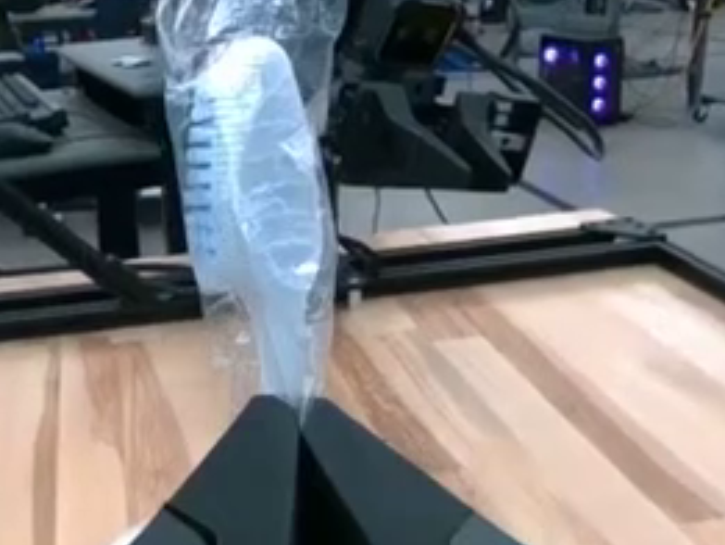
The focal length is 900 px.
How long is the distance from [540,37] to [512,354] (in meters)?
5.54

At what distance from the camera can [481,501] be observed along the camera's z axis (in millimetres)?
568

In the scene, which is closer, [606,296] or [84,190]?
[606,296]

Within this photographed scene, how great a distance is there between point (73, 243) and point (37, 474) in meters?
0.25

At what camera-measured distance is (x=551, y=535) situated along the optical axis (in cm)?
54.1

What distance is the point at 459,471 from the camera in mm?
600

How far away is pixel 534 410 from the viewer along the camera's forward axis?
0.68m

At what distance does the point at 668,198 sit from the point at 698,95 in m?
1.77

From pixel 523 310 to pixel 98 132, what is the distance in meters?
0.70

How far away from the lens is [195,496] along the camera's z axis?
0.08 meters

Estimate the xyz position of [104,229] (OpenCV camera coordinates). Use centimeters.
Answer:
(-36.2, -6.0, 122.6)

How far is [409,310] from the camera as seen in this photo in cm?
84.5

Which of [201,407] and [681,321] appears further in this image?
[681,321]

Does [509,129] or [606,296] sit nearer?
[509,129]

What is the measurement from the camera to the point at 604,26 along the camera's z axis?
19.133ft

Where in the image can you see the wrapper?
[287, 393]

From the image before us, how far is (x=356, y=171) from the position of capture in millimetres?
522

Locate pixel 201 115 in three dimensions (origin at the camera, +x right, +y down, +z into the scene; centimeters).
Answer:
(-2.2, -2.2, 12.3)

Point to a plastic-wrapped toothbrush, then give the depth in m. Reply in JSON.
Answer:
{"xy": [248, 140], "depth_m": 0.121}
